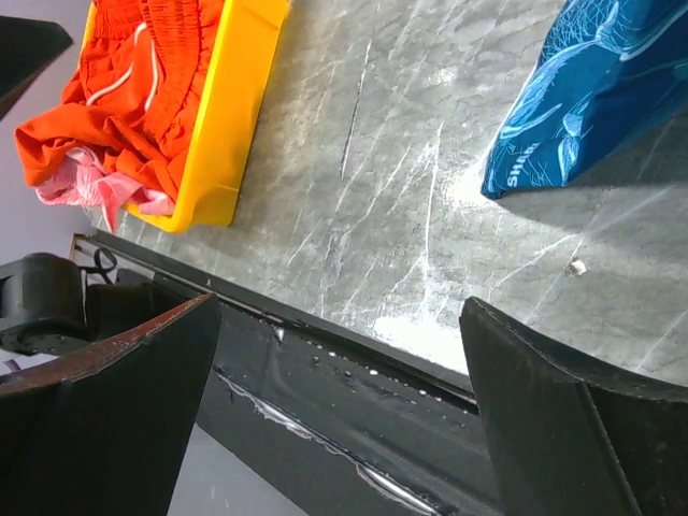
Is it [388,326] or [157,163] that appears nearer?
[388,326]

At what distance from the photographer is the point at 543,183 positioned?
18.6 cm

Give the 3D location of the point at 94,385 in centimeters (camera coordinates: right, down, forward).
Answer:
(-4.9, 2.5, 7.9)

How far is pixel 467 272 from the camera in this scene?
0.814 ft

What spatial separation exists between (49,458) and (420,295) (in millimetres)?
219

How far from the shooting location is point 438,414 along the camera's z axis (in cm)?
24.8

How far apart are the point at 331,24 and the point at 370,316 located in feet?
0.795

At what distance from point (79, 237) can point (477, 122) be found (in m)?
0.663

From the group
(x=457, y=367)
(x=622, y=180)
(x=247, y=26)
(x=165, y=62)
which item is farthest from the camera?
(x=165, y=62)

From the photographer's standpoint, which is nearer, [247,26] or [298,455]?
[298,455]

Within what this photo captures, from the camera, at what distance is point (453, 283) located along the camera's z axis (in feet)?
0.833

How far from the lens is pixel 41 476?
6.8 cm

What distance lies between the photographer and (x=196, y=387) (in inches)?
5.08

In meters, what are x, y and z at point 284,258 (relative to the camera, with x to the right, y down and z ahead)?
(-0.057, 0.002, 0.354)

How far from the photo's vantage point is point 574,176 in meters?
0.179

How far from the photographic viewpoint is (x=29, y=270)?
0.374 m

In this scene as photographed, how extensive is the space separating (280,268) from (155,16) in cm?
31.7

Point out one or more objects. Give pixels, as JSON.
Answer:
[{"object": "pink cloth", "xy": [91, 188]}]
